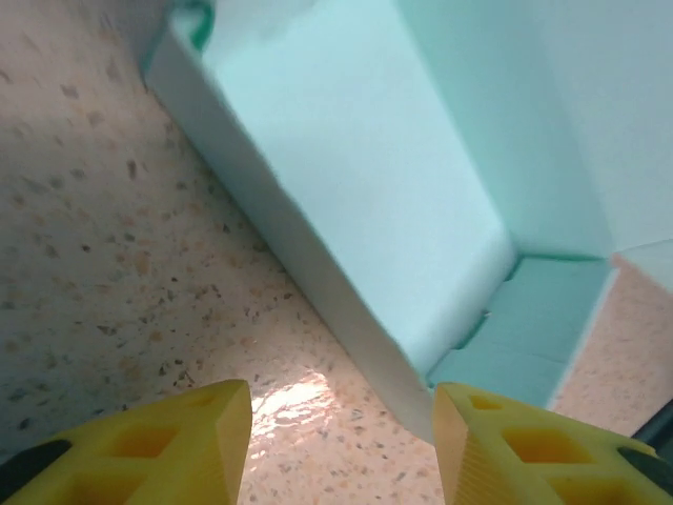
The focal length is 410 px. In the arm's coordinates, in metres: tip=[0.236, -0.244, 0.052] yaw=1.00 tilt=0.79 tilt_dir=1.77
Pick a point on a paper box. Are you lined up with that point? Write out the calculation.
Paper box: at (348, 210)
Going straight down, the gripper lands at: (266, 367)
Offset right in the image: about 0.031 m
Offset up in the image: about 0.051 m
Image right, in the arm's axes = (cos(yaw), sin(yaw)) = (cos(1.00), sin(1.00)) = (0.540, 0.841)
Image up, in the arm's axes = (-sin(yaw), cos(yaw)) = (-0.841, 0.540)
Move = offset right * image right + offset up * image up = 0.031 * (0.540, 0.841) + 0.051 * (-0.841, 0.540) = (-0.026, 0.054) m
Goal = tip + move = (0.236, -0.244) + (-0.026, 0.054) = (0.210, -0.190) m
Length of the move = sqrt((-0.026)^2 + 0.054^2) = 0.060 m
Lined up (within 0.02 m)? 0.060 >= 0.02, so no
